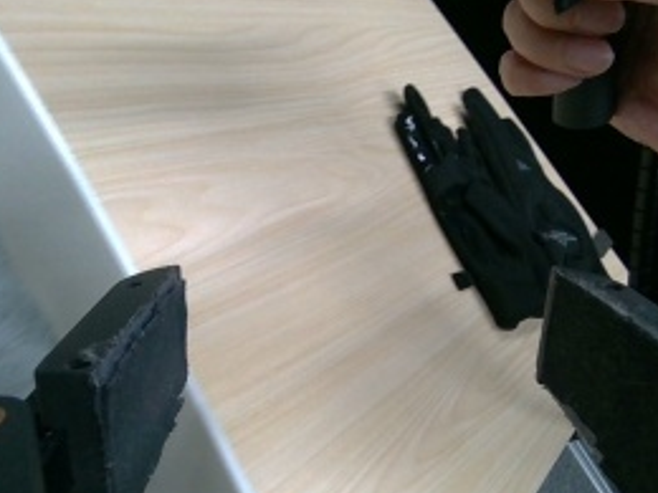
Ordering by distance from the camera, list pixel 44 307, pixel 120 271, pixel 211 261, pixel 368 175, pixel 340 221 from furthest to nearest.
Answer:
1. pixel 368 175
2. pixel 340 221
3. pixel 211 261
4. pixel 44 307
5. pixel 120 271

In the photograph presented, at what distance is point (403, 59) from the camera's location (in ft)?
1.701

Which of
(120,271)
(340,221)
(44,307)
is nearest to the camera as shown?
(120,271)

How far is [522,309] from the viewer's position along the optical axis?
398 mm

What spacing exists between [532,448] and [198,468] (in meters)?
0.279

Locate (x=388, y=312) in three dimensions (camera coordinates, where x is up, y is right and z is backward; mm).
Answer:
(-41, 37, -341)

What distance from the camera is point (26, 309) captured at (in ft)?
0.543

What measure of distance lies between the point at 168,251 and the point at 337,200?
0.131 metres

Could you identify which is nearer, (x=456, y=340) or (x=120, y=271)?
(x=120, y=271)

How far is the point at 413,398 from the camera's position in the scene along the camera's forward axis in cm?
31.7

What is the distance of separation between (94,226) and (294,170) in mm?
214

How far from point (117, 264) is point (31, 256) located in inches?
1.62

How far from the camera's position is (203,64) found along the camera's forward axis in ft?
1.171

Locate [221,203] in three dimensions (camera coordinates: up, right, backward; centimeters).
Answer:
(2.4, -6.0, -30.7)

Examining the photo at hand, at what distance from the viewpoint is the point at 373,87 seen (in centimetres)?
46.4

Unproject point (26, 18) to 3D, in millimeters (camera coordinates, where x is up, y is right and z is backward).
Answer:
(122, -161, -293)

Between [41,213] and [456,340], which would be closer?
[41,213]

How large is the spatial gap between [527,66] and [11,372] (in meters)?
0.205

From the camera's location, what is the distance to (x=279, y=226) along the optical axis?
324mm

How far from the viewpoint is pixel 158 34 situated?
0.346 meters

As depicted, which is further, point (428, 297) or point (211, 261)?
point (428, 297)

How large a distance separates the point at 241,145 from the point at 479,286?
0.198 metres

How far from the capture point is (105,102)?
295 mm
